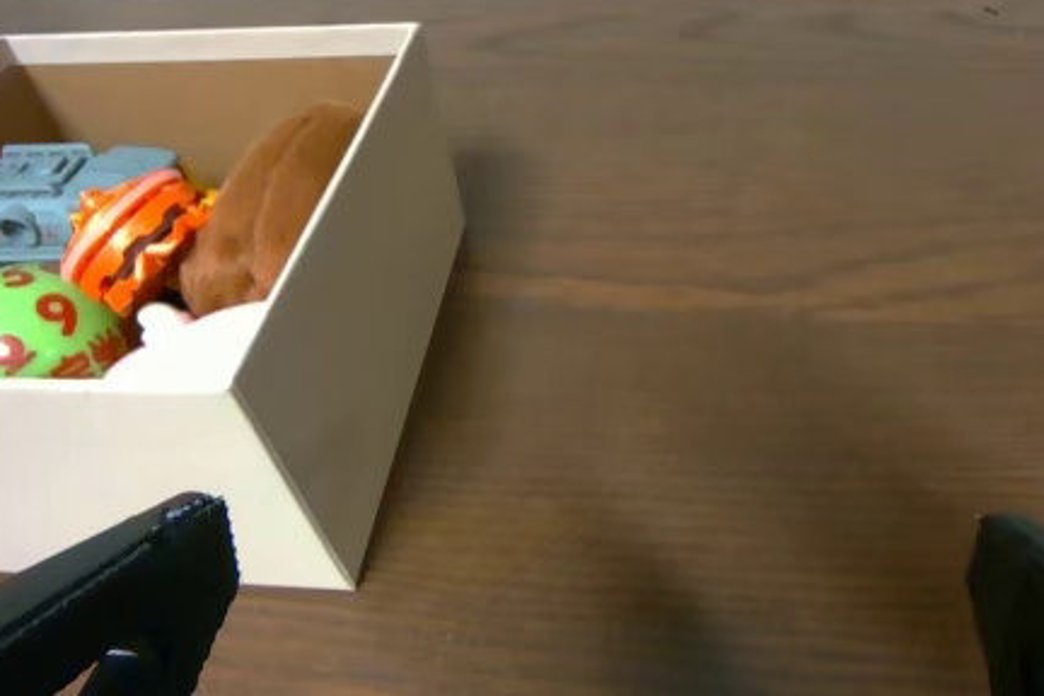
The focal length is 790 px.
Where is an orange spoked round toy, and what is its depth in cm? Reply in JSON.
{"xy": [136, 221], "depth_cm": 27.0}
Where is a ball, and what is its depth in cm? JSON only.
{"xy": [18, 327], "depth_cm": 26.6}
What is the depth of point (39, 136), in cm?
34.6
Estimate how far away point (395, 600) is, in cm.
24.7
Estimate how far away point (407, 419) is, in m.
0.300
